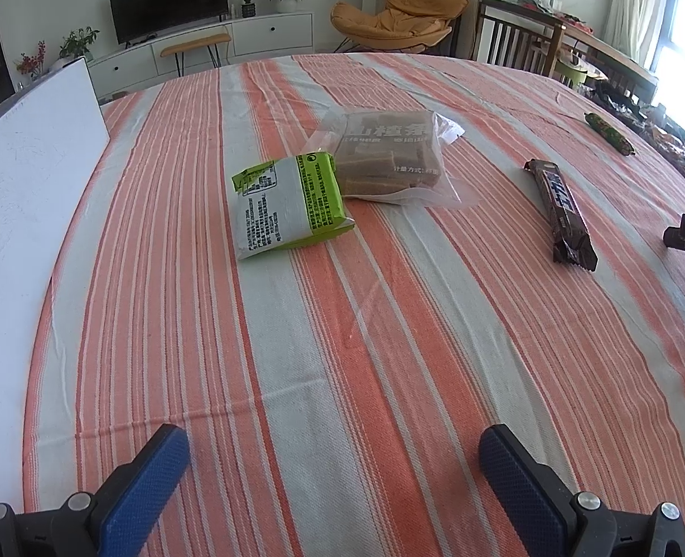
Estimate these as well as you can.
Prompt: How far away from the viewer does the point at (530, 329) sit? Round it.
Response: About 14 cm.

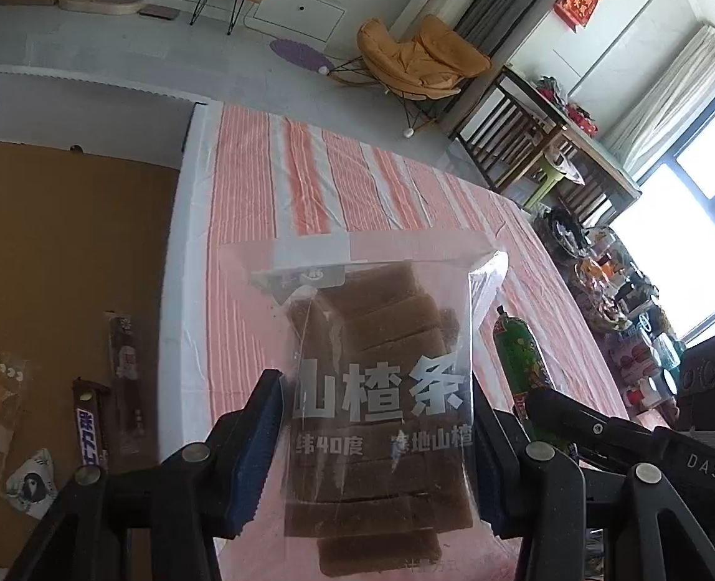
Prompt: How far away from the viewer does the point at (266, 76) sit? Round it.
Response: About 185 cm.

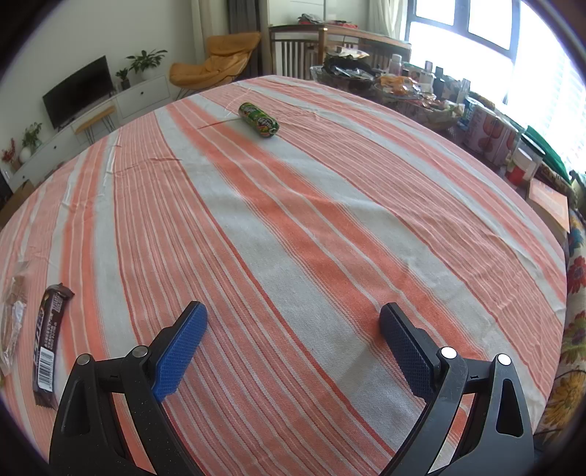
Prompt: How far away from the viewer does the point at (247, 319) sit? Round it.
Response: About 11 cm.

